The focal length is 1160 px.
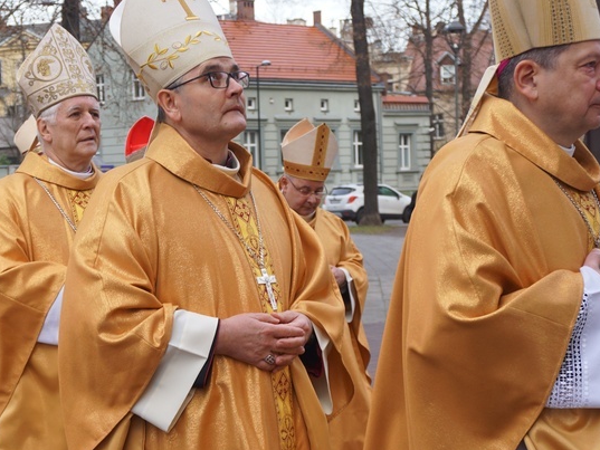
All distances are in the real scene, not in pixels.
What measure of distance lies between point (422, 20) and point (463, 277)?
107ft

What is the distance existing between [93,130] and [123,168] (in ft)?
6.04

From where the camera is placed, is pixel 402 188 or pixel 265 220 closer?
pixel 265 220

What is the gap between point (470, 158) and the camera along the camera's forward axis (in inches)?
127

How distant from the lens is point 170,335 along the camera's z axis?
3.41m

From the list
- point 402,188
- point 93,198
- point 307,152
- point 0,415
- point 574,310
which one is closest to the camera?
point 574,310

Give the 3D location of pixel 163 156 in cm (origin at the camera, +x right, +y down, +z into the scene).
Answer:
(-44, -22, 372)

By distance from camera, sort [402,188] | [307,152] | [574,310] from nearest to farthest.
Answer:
[574,310]
[307,152]
[402,188]

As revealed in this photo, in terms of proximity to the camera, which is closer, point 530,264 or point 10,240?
point 530,264

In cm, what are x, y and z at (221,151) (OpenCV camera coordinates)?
(-26, -24, 382)

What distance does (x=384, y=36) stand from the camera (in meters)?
33.2

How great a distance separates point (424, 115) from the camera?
57307mm

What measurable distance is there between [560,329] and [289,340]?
2.85ft

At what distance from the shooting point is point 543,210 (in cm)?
319

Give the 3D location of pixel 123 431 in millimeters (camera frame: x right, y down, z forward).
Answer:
(-524, 613, 3456)

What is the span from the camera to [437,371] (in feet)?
10.2

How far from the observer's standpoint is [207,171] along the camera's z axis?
3.72 meters

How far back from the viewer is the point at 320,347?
12.4 ft

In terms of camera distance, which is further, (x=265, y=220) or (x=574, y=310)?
(x=265, y=220)

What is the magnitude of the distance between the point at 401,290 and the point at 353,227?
93.8 ft

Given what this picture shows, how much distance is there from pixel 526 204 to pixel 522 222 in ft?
0.20

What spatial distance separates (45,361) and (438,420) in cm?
214

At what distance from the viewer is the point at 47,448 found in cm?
466
